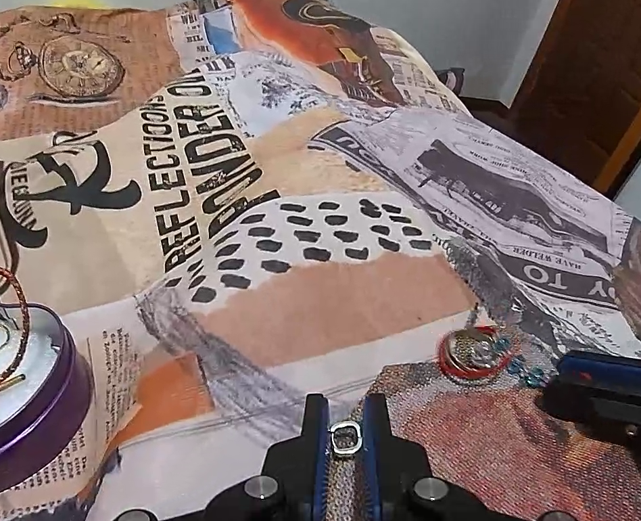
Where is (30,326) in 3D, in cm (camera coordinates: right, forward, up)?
(-12.8, 14.8, -2.5)

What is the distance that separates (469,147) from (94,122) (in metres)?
0.416

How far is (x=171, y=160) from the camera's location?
0.268m

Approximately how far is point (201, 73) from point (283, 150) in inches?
8.19

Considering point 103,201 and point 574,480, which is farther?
point 103,201

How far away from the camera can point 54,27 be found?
17.51 inches

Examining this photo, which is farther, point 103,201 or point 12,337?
point 103,201

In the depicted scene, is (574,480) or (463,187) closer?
(574,480)

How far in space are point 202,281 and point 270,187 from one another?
0.226 feet

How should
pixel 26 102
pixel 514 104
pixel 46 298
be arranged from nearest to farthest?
pixel 46 298 → pixel 26 102 → pixel 514 104

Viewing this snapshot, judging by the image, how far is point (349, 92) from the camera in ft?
1.535

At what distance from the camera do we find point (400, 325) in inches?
6.41

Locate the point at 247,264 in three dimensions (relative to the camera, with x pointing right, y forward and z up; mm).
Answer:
(-30, 170, -2)

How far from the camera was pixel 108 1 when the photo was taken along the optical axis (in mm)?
1020

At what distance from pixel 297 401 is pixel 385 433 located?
45 millimetres

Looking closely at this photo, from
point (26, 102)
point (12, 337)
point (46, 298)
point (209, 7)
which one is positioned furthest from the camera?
point (209, 7)

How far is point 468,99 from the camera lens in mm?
2011

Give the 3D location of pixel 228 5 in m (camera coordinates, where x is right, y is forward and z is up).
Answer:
(-0.179, 0.667, 0.486)

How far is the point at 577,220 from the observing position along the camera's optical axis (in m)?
0.298

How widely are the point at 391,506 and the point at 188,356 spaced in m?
0.091

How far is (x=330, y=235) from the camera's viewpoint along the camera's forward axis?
192 mm

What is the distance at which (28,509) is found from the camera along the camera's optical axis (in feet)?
0.365

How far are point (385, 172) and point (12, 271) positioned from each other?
0.231m
